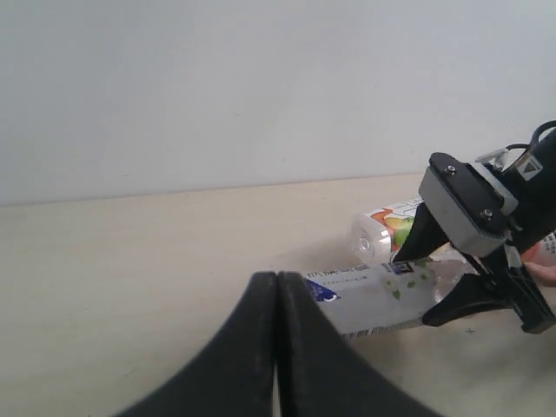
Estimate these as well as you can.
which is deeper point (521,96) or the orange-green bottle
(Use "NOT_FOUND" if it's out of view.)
Farther: point (521,96)

